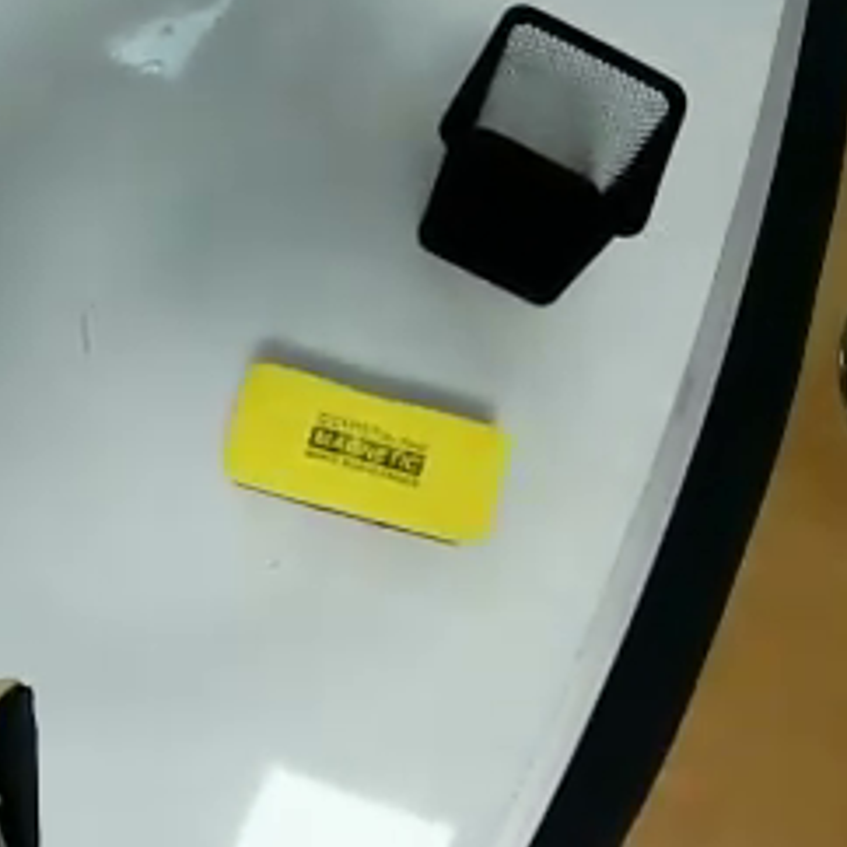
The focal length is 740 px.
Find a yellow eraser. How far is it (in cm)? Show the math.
Position in the image: (320, 442)
Edges: (236, 418), (499, 491)
Size in pixels = √((499 − 236)² + (491 − 418)²) = 273 px
Physical size ≈ 10.8 cm
Depth = focal length × physical size ÷ size in pixels = 740 × 10.8 ÷ 273 = 29.3 cm
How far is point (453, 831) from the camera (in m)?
0.284
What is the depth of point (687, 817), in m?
1.059
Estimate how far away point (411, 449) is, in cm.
28.9
